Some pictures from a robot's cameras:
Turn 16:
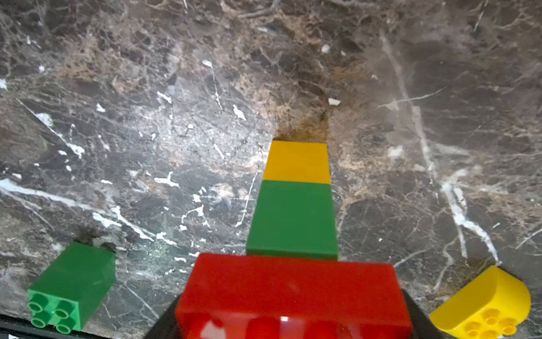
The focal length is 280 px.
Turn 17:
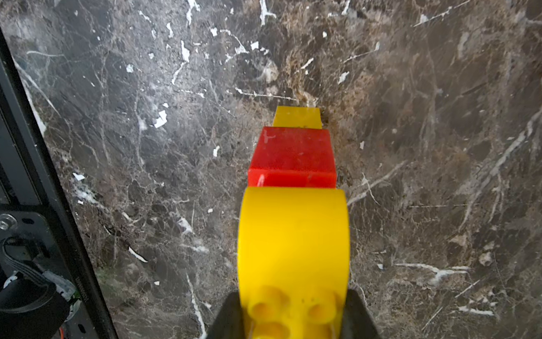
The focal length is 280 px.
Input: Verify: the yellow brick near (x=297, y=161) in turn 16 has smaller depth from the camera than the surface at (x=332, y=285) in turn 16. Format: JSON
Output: {"estimate": false}
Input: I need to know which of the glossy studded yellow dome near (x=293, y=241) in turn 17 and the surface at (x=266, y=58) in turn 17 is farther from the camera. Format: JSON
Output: {"estimate": "surface at (x=266, y=58) in turn 17"}
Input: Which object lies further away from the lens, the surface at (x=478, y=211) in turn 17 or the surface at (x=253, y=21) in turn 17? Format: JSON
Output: {"estimate": "surface at (x=478, y=211) in turn 17"}
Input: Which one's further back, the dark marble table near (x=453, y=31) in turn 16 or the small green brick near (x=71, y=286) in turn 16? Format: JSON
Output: {"estimate": "small green brick"}
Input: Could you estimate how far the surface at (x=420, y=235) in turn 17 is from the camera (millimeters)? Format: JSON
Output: {"estimate_mm": 247}
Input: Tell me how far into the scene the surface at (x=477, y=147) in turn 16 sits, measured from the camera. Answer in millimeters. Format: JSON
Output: {"estimate_mm": 146}
